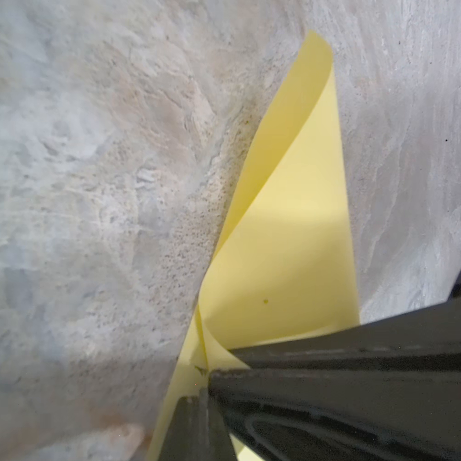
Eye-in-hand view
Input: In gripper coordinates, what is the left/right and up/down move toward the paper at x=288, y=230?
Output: 33 mm to the right and 36 mm up
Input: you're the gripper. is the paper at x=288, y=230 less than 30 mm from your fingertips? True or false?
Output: false
